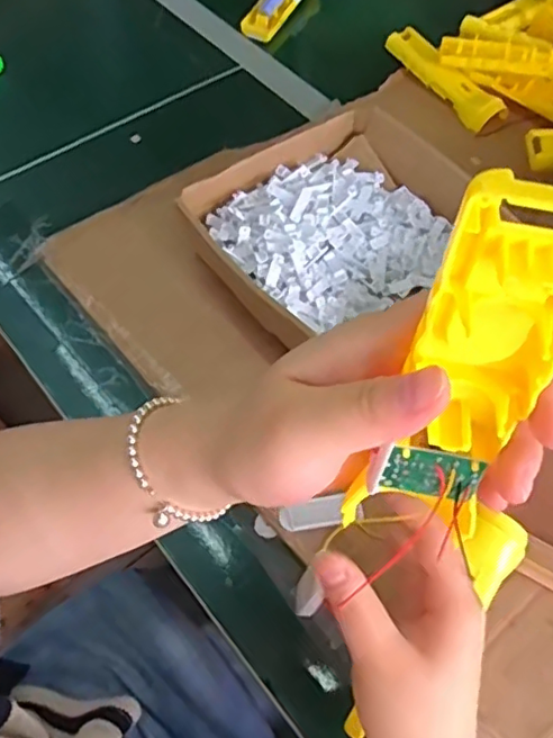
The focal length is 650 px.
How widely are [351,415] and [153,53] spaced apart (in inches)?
29.40

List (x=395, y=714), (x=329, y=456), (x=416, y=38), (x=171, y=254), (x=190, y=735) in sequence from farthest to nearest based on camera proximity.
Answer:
(x=416, y=38) → (x=171, y=254) → (x=190, y=735) → (x=395, y=714) → (x=329, y=456)

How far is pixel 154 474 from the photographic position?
0.28 m

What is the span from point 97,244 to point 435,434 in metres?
0.47

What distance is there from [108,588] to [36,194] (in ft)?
1.26

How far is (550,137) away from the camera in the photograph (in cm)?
63.9

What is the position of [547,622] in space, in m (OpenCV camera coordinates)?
(0.177, 0.165, 0.425)

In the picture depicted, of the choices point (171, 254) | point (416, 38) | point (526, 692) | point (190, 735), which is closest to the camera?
point (526, 692)

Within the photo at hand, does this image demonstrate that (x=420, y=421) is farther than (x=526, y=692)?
No

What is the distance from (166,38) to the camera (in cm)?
81.8

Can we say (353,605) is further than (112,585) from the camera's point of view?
No

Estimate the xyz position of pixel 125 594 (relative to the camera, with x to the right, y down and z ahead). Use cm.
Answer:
(-12.9, 19.1, 54.8)

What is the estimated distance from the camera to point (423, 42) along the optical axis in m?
0.75

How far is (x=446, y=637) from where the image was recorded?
291 mm

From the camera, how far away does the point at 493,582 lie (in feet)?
1.36

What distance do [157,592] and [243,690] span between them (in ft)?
0.35

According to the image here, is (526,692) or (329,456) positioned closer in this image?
(329,456)

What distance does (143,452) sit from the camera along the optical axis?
0.909ft

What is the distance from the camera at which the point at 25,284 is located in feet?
1.90

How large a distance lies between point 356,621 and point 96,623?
31.4cm

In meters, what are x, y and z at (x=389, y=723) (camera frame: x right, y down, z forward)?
(0.050, 0.158, 0.289)

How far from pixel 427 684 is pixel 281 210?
1.305 ft

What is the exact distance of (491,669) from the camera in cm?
41.2
